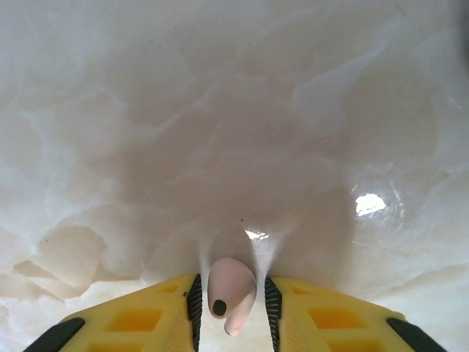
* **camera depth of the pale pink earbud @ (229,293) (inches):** 3.2
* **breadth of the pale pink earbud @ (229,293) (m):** 0.015
